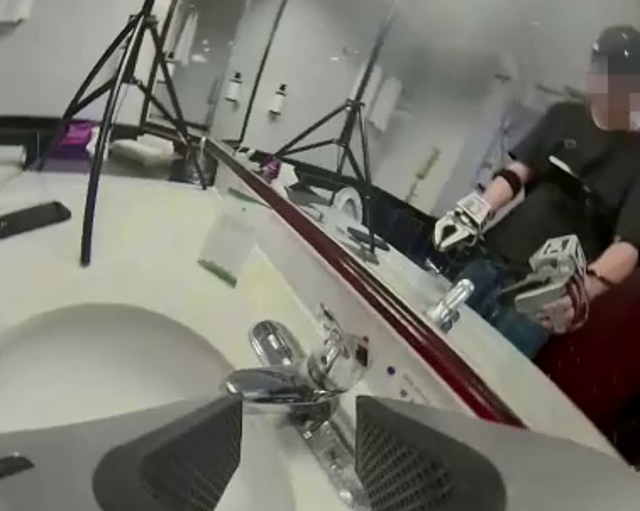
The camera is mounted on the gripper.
What distance is there between the spot at column 486, row 207 and the spot at column 105, row 171 in centimetres?
=> 116.2cm
closer one? the spot at column 420, row 202 / the faucet at pixel column 290, row 379
=> the faucet at pixel column 290, row 379
how much behind the spot at column 176, row 351 is the spot at column 253, row 46
In centimetres, please.
=> 75.7cm
